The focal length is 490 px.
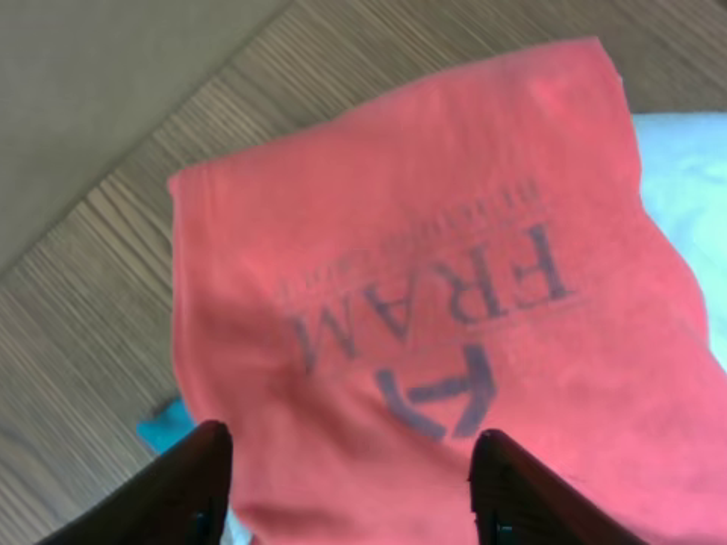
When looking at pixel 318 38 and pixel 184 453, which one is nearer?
pixel 184 453

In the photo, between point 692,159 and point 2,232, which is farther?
point 2,232

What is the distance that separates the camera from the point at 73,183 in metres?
0.32

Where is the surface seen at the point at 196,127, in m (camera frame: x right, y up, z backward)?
(-0.116, 0.100, -0.337)

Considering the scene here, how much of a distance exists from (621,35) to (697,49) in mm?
52

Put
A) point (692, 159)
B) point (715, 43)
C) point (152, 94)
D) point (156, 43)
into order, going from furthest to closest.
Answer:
point (715, 43) → point (152, 94) → point (156, 43) → point (692, 159)

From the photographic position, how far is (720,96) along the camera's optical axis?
1.092 feet

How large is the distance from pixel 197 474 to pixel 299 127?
29.4cm

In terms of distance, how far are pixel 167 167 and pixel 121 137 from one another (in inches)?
1.31

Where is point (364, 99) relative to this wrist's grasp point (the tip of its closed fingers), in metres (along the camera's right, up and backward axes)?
(0.003, 0.153, -0.242)

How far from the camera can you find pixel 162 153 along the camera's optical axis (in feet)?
1.10

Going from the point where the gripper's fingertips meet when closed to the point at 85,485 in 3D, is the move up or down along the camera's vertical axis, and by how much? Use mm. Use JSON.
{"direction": "down", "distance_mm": 101}

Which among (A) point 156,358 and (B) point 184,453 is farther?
(A) point 156,358

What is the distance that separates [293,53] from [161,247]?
162 mm

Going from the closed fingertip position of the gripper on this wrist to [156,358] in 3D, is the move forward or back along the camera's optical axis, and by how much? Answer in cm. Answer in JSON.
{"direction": "forward", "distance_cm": 22.1}

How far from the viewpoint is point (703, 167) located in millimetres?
199

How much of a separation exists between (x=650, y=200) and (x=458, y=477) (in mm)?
131

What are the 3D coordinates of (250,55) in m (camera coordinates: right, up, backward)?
(-0.080, 0.153, -0.344)

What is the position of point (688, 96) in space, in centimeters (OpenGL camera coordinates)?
(22.0, 12.0, -33.3)

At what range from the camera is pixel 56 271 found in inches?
12.80

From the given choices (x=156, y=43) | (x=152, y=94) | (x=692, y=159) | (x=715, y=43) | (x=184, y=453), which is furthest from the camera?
(x=715, y=43)

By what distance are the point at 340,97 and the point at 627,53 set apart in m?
0.20

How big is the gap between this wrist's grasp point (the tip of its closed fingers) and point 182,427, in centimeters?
23.3

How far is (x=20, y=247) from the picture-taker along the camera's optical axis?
322 millimetres

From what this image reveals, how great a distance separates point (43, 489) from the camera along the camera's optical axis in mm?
306

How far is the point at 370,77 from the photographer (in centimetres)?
34.0

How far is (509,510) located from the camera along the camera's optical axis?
0.235 feet
